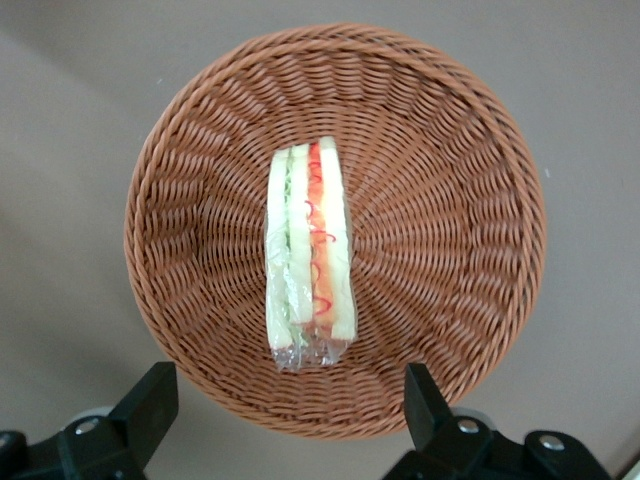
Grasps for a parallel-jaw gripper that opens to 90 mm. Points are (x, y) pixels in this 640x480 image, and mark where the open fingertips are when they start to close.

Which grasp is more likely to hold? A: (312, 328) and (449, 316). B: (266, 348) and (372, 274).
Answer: B

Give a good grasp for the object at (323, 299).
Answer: [[241, 285], [379, 268]]

